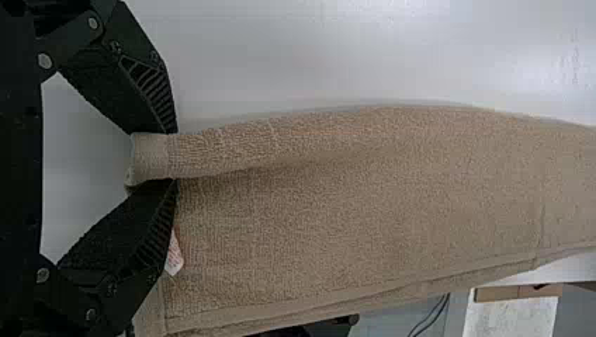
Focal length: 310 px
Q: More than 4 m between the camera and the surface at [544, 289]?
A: no
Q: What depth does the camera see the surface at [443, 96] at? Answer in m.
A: 0.271 m
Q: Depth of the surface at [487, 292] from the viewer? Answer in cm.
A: 155.0 cm
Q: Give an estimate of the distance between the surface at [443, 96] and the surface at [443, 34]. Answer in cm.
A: 5.4 cm
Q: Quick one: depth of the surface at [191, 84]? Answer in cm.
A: 17.7 cm
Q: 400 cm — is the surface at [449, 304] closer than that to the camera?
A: yes
